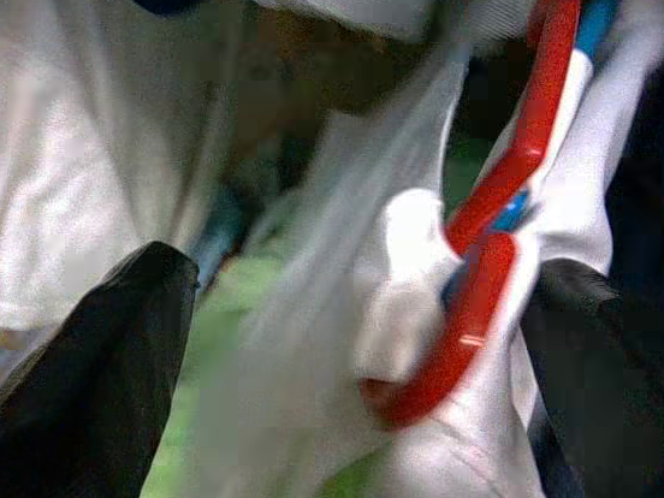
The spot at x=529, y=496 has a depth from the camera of 0.09m.
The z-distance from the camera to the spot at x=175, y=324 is 0.09m.
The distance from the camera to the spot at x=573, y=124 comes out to 0.12m.
